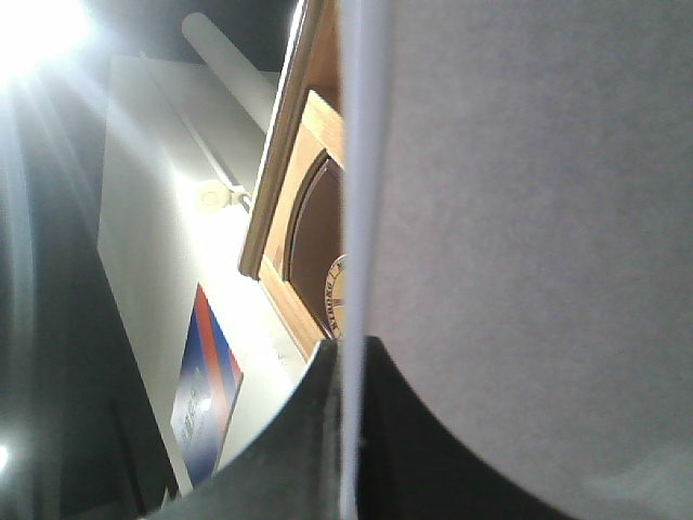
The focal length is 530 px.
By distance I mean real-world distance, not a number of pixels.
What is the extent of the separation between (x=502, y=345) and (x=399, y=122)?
12.7 centimetres

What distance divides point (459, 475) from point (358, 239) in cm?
20.1

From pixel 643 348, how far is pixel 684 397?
2.8 cm

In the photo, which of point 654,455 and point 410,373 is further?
point 654,455

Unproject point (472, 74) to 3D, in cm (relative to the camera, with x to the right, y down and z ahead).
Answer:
(5.8, -7.7, 24.6)

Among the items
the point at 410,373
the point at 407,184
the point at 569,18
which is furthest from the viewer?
the point at 407,184

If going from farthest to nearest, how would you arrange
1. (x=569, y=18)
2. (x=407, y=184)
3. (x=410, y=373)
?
(x=407, y=184) > (x=569, y=18) > (x=410, y=373)

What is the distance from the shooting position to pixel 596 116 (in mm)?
247

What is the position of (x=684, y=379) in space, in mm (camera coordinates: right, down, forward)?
(161, 66, 256)

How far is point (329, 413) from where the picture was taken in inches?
3.33

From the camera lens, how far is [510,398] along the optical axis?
28.4 cm

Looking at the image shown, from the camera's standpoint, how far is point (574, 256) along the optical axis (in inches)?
10.56

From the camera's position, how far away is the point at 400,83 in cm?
25.8

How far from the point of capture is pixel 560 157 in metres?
0.255

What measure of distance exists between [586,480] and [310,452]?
10.94 inches

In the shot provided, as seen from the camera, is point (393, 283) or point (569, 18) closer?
point (569, 18)

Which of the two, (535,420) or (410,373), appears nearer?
(410,373)

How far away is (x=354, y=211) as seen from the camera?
333 mm

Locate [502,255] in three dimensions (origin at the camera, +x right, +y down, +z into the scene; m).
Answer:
(0.080, 0.007, 0.273)

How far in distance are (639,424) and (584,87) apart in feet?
0.569

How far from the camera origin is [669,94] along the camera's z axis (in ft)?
0.812

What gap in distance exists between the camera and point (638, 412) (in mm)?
276

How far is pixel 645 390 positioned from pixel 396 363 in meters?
0.170
